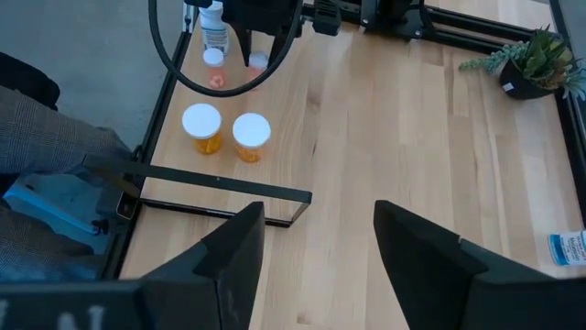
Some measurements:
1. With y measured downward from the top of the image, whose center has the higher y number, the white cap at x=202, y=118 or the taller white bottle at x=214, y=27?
the white cap
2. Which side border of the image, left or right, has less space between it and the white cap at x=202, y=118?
left
